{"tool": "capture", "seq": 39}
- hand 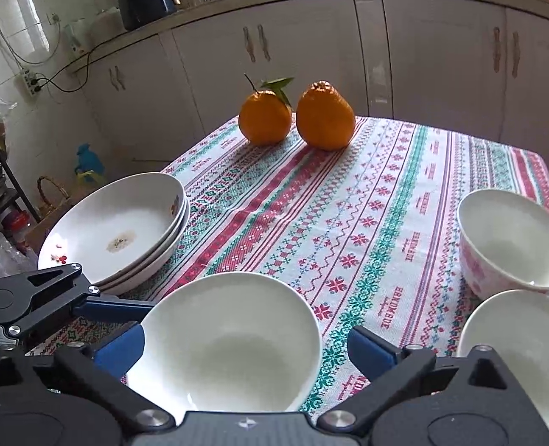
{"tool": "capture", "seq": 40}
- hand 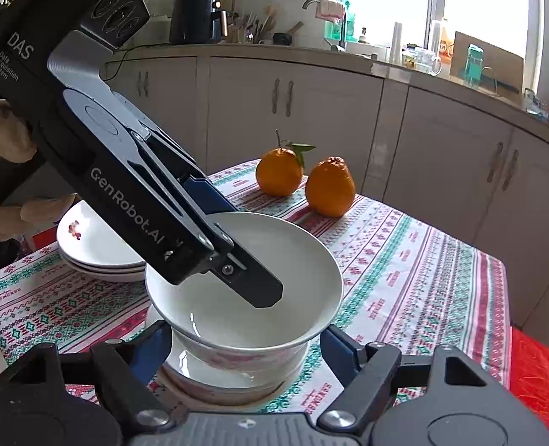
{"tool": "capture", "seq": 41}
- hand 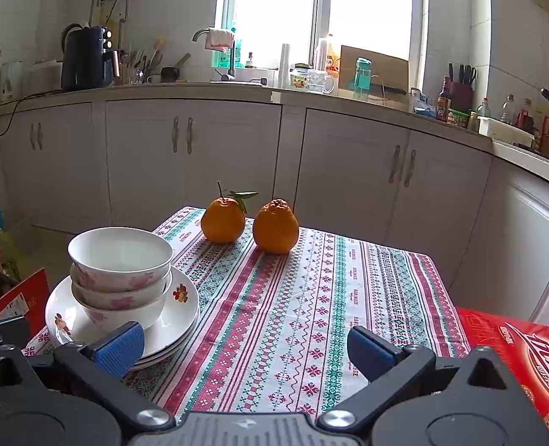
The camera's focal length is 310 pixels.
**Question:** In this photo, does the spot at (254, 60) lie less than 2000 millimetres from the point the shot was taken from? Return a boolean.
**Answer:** true

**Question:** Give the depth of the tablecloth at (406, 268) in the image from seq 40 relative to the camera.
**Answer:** about 415 millimetres

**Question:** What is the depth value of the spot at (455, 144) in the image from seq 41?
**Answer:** about 1036 millimetres

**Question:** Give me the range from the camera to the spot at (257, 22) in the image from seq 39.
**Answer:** about 963 millimetres

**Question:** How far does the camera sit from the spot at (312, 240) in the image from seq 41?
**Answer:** about 632 millimetres

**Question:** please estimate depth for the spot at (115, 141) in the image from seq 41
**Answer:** about 1221 millimetres

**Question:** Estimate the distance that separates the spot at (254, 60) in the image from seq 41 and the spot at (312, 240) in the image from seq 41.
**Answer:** about 1330 millimetres

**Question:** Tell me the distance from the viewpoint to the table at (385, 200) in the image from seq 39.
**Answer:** about 327 millimetres

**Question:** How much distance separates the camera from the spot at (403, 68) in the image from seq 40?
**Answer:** about 886 millimetres

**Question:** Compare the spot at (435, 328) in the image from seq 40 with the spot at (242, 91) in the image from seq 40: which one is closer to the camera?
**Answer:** the spot at (435, 328) in the image from seq 40

